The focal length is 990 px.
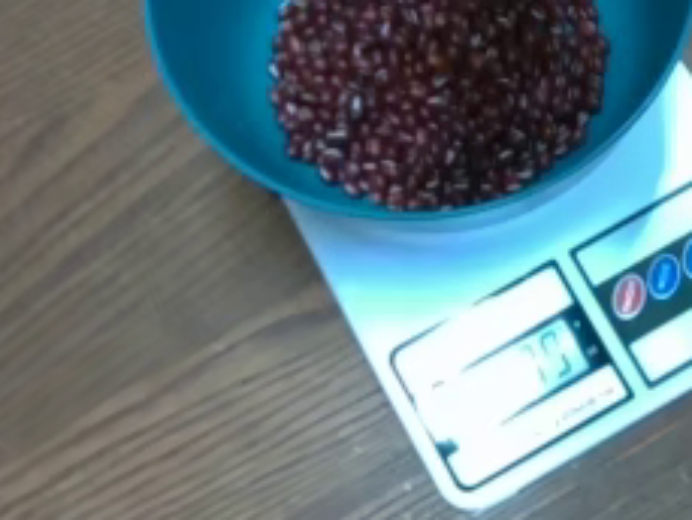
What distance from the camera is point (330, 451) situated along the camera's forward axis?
35.8 cm

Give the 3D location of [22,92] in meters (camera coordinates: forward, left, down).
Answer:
(0.432, 0.128, -0.068)

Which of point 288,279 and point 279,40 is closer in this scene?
point 279,40

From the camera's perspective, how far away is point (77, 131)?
42.1 centimetres

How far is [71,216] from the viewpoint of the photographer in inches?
16.15

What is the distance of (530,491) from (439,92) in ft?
0.463

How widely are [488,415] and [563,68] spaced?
0.401ft

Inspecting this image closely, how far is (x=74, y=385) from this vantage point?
38.9cm

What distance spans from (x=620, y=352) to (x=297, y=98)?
14.1 cm

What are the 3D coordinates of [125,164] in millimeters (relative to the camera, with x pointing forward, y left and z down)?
(412, 84, -37)

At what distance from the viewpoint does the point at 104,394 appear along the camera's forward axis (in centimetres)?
38.5

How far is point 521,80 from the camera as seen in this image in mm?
330

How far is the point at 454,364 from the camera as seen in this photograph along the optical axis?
339 millimetres

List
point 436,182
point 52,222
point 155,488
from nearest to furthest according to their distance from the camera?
1. point 436,182
2. point 155,488
3. point 52,222

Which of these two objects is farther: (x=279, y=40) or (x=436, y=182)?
(x=279, y=40)

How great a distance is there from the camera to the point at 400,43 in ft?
1.121

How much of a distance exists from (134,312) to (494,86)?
0.162 metres
